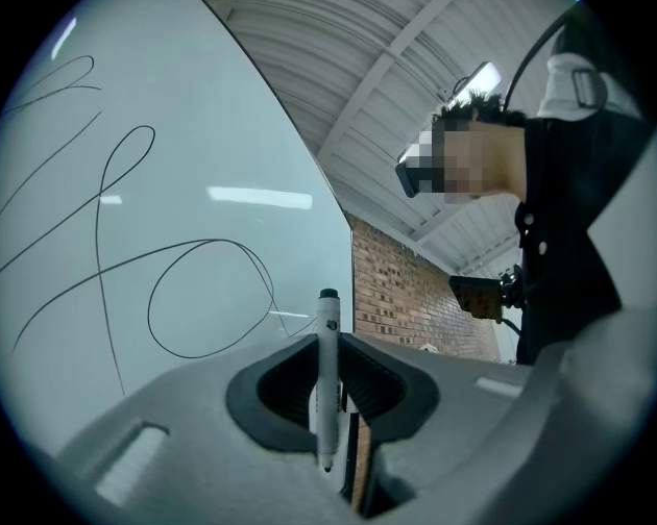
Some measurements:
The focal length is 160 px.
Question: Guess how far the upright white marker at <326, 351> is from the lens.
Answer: Close to 103 mm.

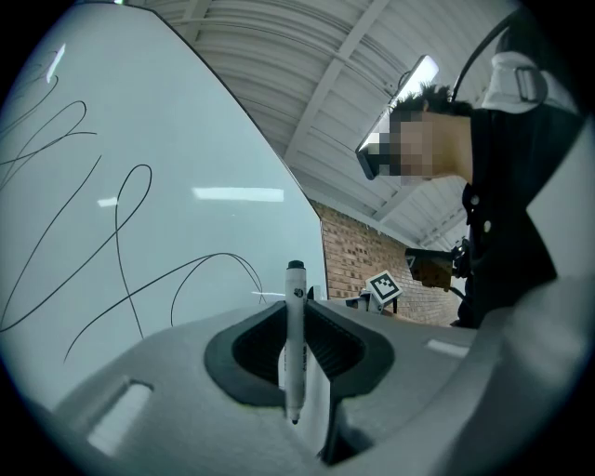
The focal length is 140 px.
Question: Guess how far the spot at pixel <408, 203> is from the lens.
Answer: Close to 1832 mm.

